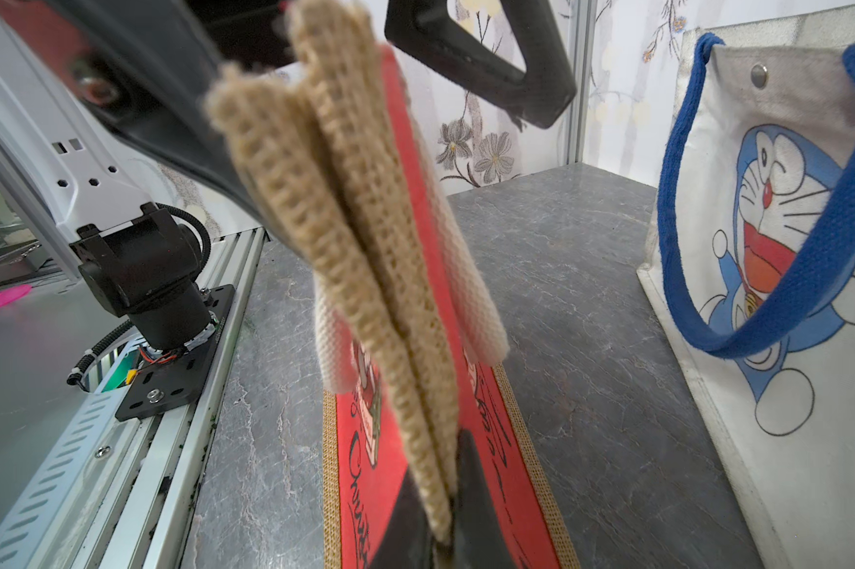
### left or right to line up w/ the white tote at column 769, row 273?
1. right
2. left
1. right

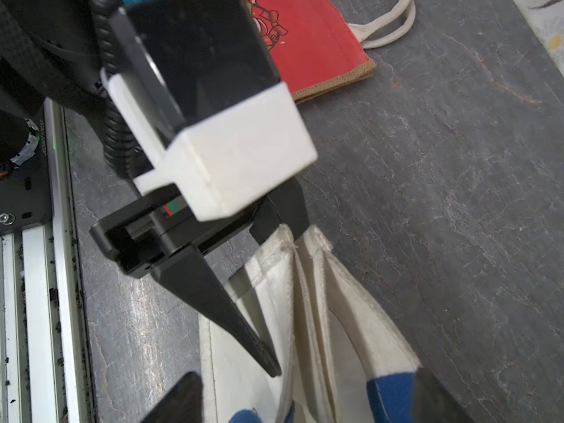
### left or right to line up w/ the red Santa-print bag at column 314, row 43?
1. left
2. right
2. right

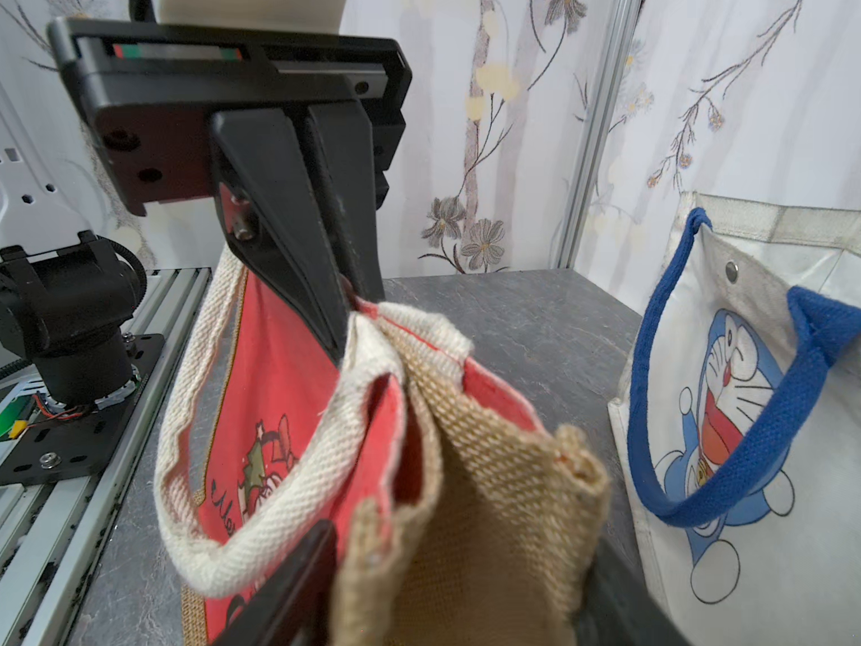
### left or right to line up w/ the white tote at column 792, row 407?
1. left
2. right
2. right

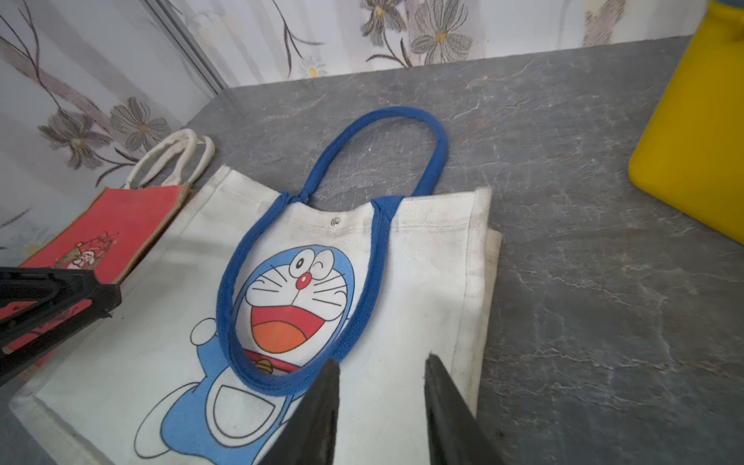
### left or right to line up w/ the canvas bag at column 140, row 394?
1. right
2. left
2. left

